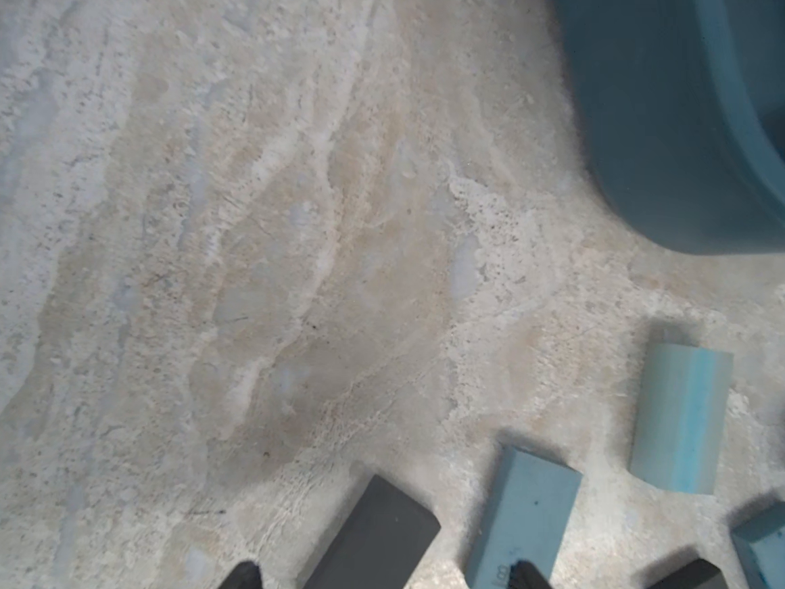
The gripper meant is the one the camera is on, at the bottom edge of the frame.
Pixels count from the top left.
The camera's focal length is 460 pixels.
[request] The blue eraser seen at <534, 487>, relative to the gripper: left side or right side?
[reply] Right.
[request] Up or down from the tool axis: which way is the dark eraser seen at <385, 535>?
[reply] Down.
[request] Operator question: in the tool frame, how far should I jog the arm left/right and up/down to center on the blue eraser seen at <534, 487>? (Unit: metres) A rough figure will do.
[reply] Right 0.05 m / down 0.02 m.
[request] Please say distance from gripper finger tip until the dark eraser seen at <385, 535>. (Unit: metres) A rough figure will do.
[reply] Roughly 0.04 m.
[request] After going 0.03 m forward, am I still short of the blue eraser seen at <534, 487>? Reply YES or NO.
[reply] YES.
